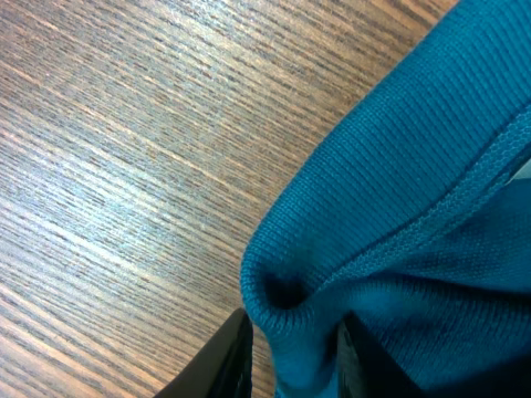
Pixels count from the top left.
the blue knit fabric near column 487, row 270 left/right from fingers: right: 2 inches
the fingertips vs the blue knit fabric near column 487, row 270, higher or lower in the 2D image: lower
